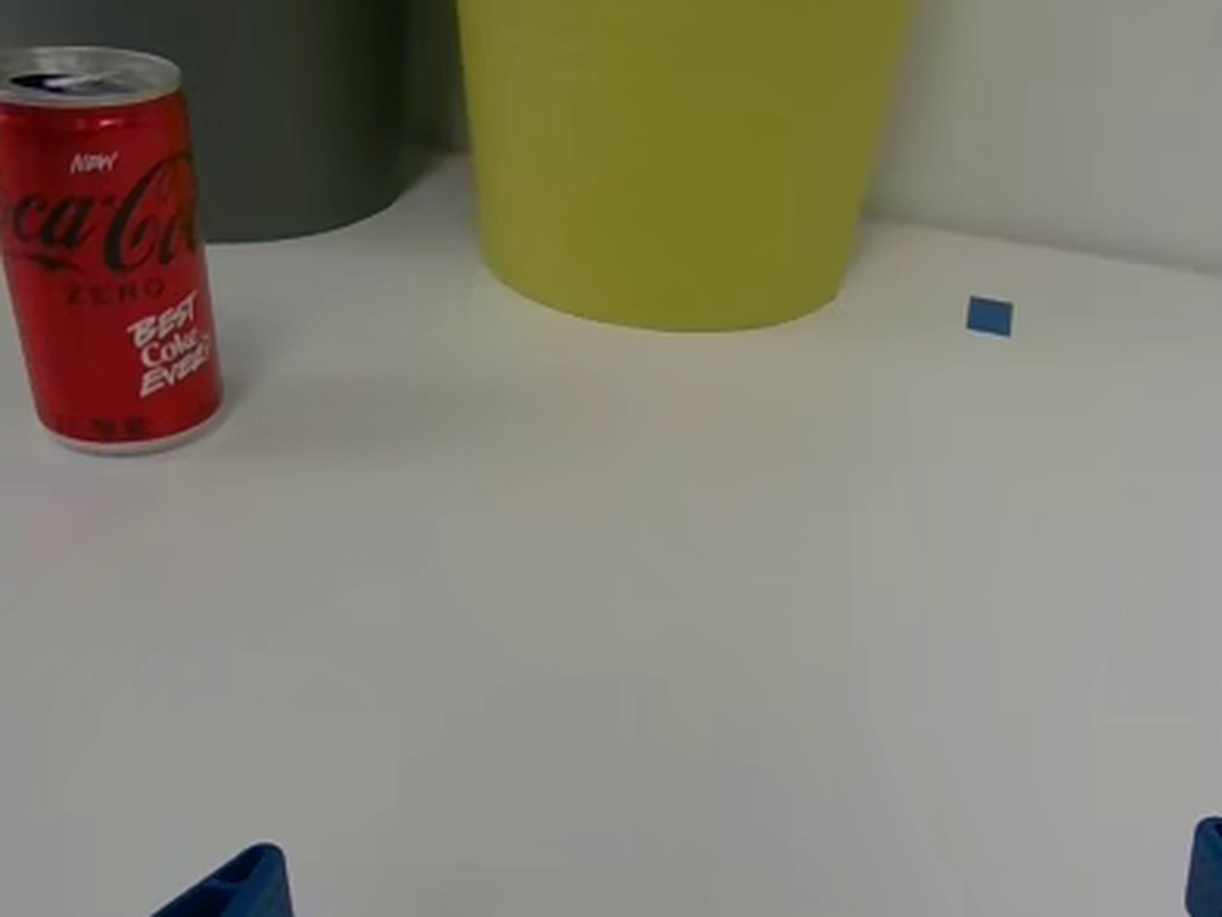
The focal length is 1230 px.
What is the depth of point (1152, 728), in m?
0.302
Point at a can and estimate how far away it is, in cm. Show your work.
Position in the image: (107, 253)
Opposite edges: (77, 48), (128, 449)
Size in pixels = sqrt((128 - 77)^2 + (449 - 48)^2) = 404 px
Physical size ≈ 11.2 cm
Distance = focal length * physical size / size in pixels = 1230 * 11.2 / 404 = 34.1 cm
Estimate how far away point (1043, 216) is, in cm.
60.1
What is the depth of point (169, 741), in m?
0.263
